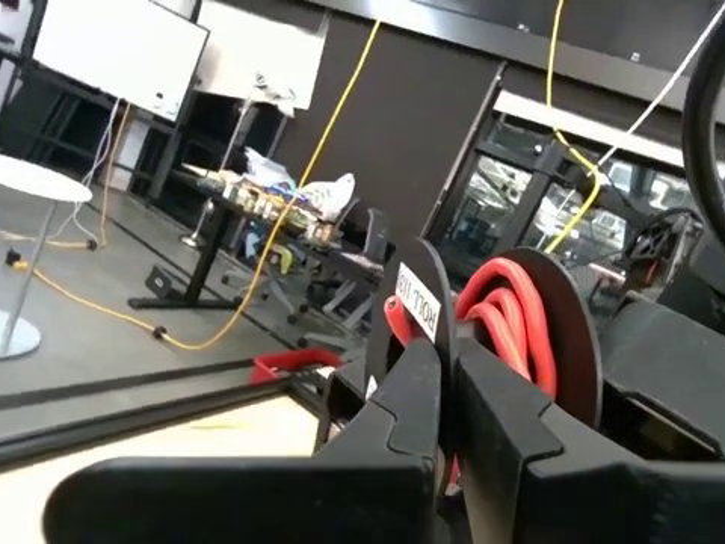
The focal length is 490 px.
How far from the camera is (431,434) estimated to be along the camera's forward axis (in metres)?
0.064

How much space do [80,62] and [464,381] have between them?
4.702m

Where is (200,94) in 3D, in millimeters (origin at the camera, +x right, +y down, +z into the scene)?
(-1404, -1542, 4329)

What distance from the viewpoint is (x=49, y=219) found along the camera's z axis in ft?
6.130

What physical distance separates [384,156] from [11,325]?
2.497 metres

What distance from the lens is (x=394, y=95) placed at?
11.723 feet

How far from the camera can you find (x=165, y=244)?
4.008 meters

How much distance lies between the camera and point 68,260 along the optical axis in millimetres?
3014

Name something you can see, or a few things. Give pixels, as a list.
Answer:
- white label [416, 302]
- red cord ring [523, 321]

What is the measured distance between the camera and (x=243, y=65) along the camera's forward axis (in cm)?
410.8

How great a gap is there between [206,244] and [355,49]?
6.042ft

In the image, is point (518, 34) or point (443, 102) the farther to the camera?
point (443, 102)

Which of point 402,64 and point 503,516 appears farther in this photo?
point 402,64

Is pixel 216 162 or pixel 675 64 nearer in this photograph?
pixel 675 64

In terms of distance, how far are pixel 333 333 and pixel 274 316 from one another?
0.457 m

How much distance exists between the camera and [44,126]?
3.982 m

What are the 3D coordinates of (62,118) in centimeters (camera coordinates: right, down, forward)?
(-239.0, -122.5, 402.2)

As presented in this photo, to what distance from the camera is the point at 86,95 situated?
13.347 feet
